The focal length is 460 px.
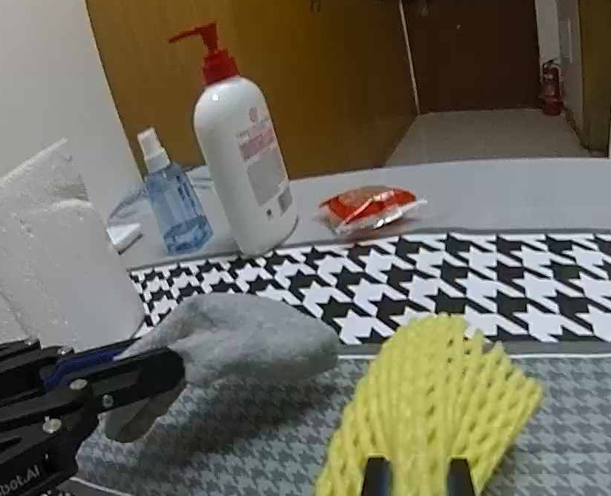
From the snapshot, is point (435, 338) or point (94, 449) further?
point (94, 449)

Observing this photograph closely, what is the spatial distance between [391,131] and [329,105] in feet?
3.563

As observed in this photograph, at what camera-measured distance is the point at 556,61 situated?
2.991m

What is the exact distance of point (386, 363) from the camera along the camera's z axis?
0.143 metres

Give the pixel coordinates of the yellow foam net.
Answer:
(438, 398)

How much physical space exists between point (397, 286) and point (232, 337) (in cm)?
13.2

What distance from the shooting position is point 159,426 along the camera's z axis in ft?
0.795

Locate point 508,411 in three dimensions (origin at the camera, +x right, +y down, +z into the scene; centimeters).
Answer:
(6.0, 4.8, 11.8)

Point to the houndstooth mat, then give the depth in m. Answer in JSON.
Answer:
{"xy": [599, 286], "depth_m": 0.228}

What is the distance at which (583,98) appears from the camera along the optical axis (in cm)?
224.7

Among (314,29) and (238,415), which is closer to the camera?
(238,415)

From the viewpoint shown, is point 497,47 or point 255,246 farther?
point 497,47

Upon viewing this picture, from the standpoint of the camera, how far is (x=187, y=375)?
0.186 meters

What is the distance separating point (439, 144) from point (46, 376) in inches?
119.40

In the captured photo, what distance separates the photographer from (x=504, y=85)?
3.338 m

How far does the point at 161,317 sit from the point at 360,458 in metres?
0.274

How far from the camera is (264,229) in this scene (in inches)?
14.85

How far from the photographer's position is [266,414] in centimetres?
22.3

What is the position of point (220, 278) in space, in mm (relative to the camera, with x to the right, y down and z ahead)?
(-71, 23, 373)
